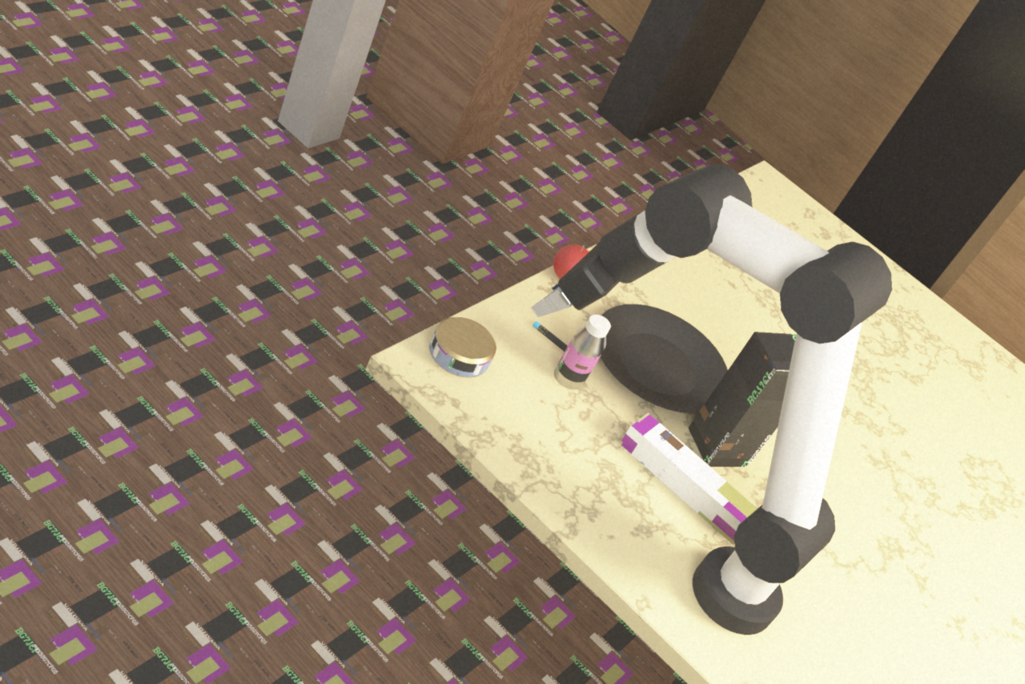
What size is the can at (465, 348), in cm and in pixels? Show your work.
Actual span ≈ 8.2 cm
Opposite edges: (434, 333), (491, 361)
Span in the image = √((491 - 434)² + (361 - 333)²) = 64 px
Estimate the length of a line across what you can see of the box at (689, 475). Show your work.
Actual span ≈ 5.4 cm
Opposite edges: (675, 492), (703, 461)
Span in the image = √((703 - 675)² + (492 - 461)²) = 42 px
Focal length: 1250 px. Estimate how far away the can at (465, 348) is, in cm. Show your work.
Distance = focal length × actual span / span in the image = 1250 × 8.2 / 64 = 160.2 cm
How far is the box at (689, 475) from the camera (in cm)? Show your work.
Distance = focal length × actual span / span in the image = 1250 × 5.4 / 42 = 160.7 cm
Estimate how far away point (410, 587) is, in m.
2.398
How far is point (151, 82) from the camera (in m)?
3.223
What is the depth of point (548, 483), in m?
1.557
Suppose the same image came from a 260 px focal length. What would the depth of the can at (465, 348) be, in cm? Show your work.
Distance = focal length × actual span / span in the image = 260 × 8.2 / 64 = 33.3 cm
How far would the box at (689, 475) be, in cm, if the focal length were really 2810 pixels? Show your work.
Distance = focal length × actual span / span in the image = 2810 × 5.4 / 42 = 361.3 cm
